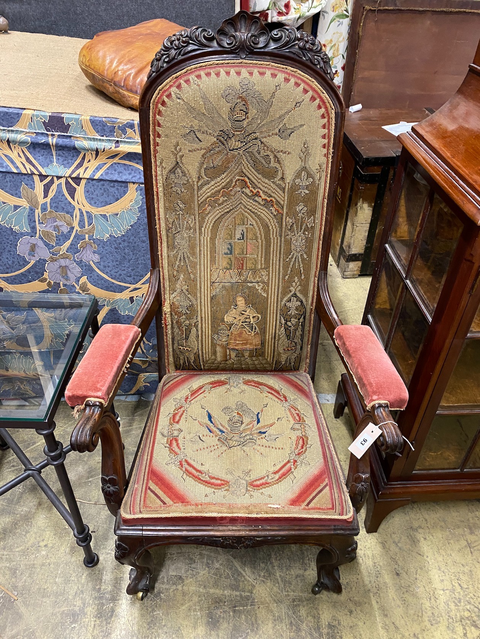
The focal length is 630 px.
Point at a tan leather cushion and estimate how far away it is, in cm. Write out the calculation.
Location: (124, 59)
Edge pixels: (93, 84), (167, 20)
Size in the image = sqrt((167 - 93)^2 + (84 - 20)^2) = 98 px
Physical size: about 28.2 cm
Distance = focal length * physical size / size in the image = 630 * 28.2 / 98 = 181.3 cm
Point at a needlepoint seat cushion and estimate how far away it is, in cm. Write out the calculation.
Location: (237, 454)
Edge pixels: (140, 452), (337, 458)
Size in the image = sqrt((337 - 140)^2 + (458 - 452)^2) = 197 px
Physical size: about 46.6 cm
Distance = focal length * physical size / size in the image = 630 * 46.6 / 197 = 149.0 cm
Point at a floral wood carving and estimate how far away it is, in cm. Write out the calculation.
Location: (242, 43)
Edge pixels: (163, 43), (320, 44)
Size in the image = sqrt((320 - 163)^2 + (44 - 43)^2) = 157 px
Physical size: about 34.4 cm
Distance = focal length * physical size / size in the image = 630 * 34.4 / 157 = 138.0 cm
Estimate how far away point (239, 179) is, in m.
1.500
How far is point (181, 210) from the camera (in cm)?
152.6
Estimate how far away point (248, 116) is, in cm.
142.5
